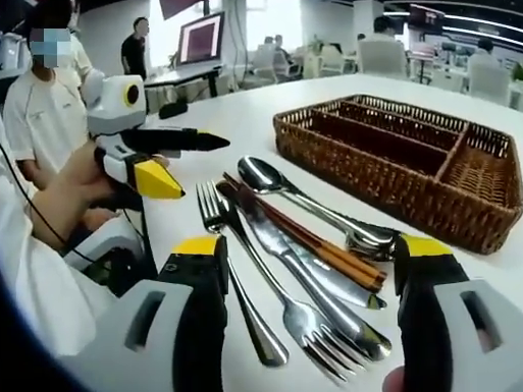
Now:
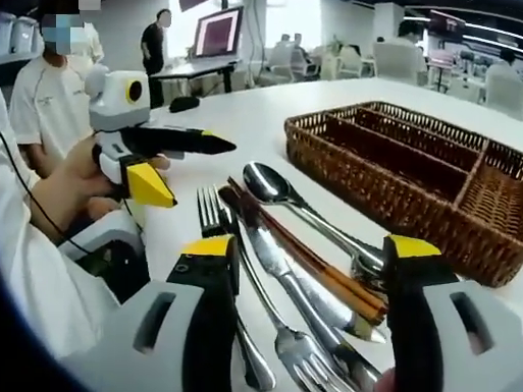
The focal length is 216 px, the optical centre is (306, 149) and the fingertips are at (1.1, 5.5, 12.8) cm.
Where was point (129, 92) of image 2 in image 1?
[127, 95]
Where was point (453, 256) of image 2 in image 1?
[440, 226]
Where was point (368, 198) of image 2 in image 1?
[356, 181]
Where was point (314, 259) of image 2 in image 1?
[311, 237]
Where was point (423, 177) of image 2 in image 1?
[407, 161]
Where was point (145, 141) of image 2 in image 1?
[143, 142]
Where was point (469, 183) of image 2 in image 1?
[450, 161]
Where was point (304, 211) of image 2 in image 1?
[298, 197]
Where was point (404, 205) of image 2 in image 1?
[389, 184]
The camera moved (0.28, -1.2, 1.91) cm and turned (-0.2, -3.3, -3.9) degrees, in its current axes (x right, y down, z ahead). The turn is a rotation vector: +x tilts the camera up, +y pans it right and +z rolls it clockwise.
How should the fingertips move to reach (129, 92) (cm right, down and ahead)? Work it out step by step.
Same point in image 1: (127, 95)
Lens distortion: significant, but it mostly cancels in the depth
Without the rotation = (127, 95) rotated by (0.2, 3.3, 3.9) degrees = (151, 85)
Parallax in x = 151 − 129 = 22 px
Pixels from centre = 151 − 306 = -155 px
Depth = (focal length × move right − pixels from centre × move ahead) ÷ parallax = (216 × 0.28 − (-155) × 1.91) ÷ 22 = (60.48 − (-296.05)) ÷ 22 = 356.53 ÷ 22 = 16.2 cm
Right of the camera ≈ -18.3 cm
Down from the camera ≈ -6.0 cm
Offset = (right, down, depth) − fingertips = (-18.3, -6.0, 16.2) − (1.1, 5.5, 12.8) = (-19.4, -11.5, 3.4) cm
Between the fingers? no
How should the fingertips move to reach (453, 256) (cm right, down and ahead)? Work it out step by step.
Same point in image 1: (440, 226)
Lens distortion: too large to triangulate
Depth by eye ≈ 14.0 cm
Right of the camera ≈ 12.8 cm
Down from the camera ≈ 9.4 cm
Offset = (right, down, depth) − fingertips = (12.8, 9.4, 14.0) − (1.1, 5.5, 12.8) = (11.7, 3.9, 1.2) cm
Between the fingers? no
